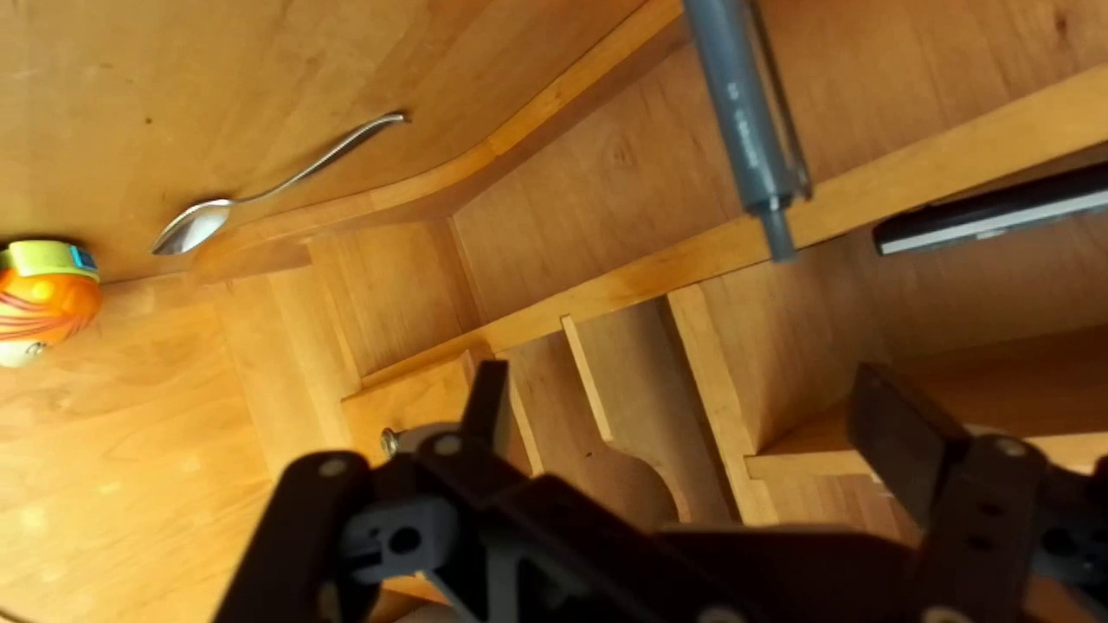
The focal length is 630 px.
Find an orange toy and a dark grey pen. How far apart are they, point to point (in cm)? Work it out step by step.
Orange toy: pixel (46, 303), depth ≈ 39.8 cm
Dark grey pen: pixel (743, 112), depth ≈ 12.3 cm
Gap in the image plane ≈ 35.8 cm
Depth gap = 39.8 − 12.3 = 27.5 cm
Distance = √(gap in the image plane² + depth gap²) = √(35.8² + 27.5²) = 45.1 cm
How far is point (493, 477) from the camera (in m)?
0.104
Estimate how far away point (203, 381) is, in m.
0.573
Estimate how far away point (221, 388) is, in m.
0.579
